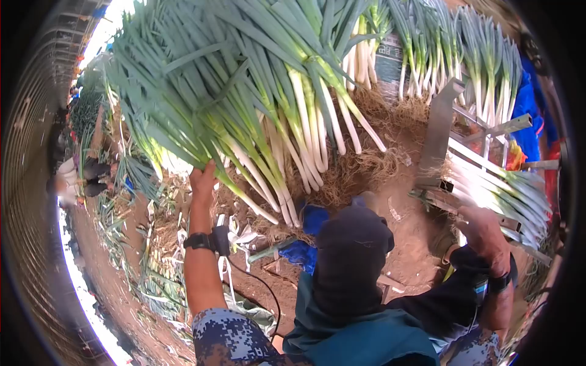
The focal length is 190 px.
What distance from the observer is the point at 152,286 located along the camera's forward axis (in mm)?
937

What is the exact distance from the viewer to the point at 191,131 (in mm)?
425

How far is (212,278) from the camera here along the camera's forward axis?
1.073 ft

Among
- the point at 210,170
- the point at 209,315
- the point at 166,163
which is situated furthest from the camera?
the point at 166,163

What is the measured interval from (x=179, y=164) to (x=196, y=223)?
27.83 inches

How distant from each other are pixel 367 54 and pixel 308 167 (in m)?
0.534

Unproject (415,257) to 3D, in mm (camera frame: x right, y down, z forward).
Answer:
(530, 301, 598)

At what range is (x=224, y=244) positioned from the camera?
380mm

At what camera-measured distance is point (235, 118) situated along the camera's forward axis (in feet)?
1.809

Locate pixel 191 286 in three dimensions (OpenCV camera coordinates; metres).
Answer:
(-0.187, 0.202, 0.297)

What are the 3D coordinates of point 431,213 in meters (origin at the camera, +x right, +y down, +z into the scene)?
(0.571, 0.115, 0.572)

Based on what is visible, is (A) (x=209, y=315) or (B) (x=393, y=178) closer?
(A) (x=209, y=315)

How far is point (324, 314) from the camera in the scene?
0.304m

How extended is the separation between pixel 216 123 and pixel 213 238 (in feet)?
1.180

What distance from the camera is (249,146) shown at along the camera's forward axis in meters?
0.607

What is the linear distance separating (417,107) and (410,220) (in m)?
0.447

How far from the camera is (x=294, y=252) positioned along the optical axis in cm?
74.2

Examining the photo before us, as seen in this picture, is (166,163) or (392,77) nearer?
(392,77)

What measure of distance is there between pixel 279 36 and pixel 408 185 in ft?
2.218

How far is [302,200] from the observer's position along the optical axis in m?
0.724

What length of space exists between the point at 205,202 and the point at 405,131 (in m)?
0.731

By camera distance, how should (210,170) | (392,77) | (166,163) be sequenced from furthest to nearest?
(166,163), (392,77), (210,170)
